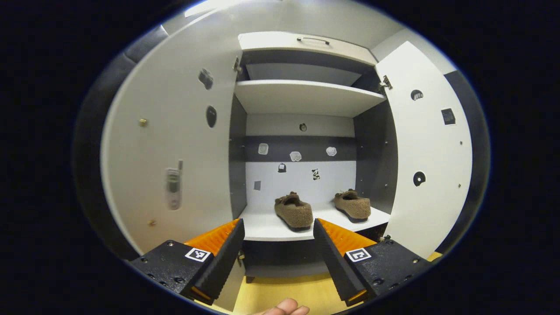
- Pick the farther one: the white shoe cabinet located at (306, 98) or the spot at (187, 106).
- the white shoe cabinet located at (306, 98)
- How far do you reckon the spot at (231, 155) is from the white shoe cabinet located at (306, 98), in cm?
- 30.5 cm
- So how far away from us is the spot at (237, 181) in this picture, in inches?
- 16.6 in
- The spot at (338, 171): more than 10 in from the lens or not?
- yes
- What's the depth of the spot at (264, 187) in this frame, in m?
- 0.556 m
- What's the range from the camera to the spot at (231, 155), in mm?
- 366 mm
